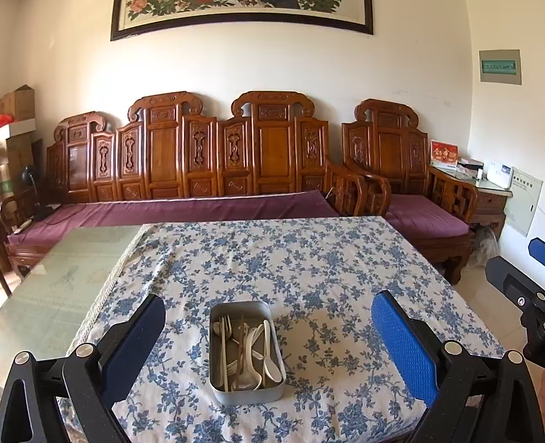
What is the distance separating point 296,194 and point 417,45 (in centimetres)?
152.5

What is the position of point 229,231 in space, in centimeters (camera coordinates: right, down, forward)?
(-15.5, 3.5, 91.2)

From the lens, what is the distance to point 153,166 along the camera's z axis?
152.5 centimetres

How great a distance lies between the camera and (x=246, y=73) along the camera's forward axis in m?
1.45

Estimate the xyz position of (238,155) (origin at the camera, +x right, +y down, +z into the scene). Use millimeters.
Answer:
(-212, -412, 1564)

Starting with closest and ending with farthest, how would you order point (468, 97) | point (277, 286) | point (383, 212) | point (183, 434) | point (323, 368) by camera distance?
1. point (183, 434)
2. point (323, 368)
3. point (277, 286)
4. point (383, 212)
5. point (468, 97)

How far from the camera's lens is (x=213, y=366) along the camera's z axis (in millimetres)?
388

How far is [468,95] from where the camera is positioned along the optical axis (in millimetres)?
1550

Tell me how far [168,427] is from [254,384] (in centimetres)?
16.7

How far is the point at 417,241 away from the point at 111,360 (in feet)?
4.43

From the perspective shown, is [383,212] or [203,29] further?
[203,29]

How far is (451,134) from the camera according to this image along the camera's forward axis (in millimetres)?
1689

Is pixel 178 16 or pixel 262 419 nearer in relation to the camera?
pixel 262 419

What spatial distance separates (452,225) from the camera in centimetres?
119.8

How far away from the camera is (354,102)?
5.159ft

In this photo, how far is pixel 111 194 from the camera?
1.52 meters

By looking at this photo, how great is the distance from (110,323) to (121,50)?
174.7 cm

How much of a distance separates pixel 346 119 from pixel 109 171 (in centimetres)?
166.4

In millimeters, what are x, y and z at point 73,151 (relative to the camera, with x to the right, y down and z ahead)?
(-1464, -521, 1433)

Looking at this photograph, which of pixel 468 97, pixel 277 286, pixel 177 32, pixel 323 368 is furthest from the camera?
pixel 468 97

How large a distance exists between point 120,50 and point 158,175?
38.41 inches

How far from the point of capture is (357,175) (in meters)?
1.13

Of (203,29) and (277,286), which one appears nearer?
(277,286)
